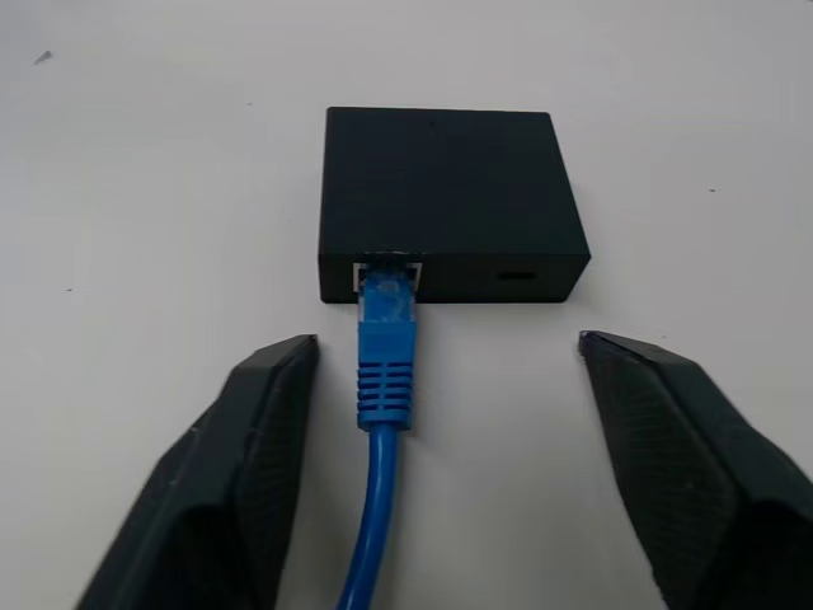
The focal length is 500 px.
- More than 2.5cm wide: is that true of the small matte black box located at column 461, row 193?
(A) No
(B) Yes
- B
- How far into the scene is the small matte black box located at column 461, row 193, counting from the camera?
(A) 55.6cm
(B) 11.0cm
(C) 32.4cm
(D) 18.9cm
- B
